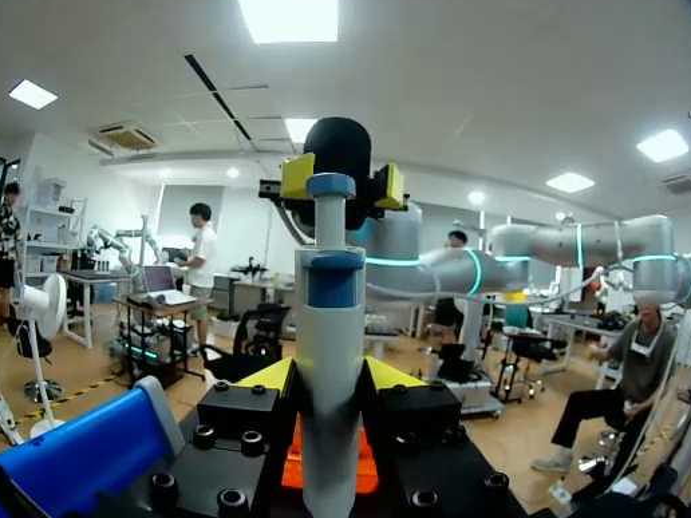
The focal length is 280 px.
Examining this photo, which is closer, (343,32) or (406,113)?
(343,32)

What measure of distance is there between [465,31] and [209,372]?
3.398 m

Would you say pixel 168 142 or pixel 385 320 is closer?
pixel 385 320

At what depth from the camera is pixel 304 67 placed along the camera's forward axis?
1840 mm

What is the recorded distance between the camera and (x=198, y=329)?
2.653 meters

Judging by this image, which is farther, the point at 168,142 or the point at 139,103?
the point at 168,142

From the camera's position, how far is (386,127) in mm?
2833

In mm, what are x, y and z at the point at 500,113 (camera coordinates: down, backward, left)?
(-1342, -2116, -1468)

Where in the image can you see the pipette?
(330, 320)

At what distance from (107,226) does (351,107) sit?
4.665 meters

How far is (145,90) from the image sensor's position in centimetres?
183.9

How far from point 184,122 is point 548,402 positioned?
4958 mm

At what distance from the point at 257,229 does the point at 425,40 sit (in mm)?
4521

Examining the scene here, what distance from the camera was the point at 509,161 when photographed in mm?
3099

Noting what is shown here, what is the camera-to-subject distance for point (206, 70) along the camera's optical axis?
175.3cm

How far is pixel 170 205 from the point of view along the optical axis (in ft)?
17.138

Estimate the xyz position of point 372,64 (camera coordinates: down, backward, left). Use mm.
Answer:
(-1458, -1776, -231)

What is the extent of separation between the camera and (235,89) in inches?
82.60
